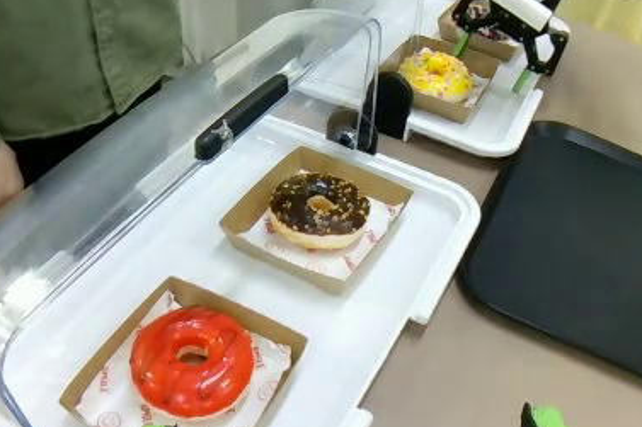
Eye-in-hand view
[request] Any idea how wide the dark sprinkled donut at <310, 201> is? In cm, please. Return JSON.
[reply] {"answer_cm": 9}
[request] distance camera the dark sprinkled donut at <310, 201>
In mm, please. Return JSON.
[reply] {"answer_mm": 574}
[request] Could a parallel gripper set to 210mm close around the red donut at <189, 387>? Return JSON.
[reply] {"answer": true}
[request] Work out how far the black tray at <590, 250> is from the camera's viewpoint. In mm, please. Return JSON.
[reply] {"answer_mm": 594}
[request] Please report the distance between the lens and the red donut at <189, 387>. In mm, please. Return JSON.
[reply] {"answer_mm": 419}
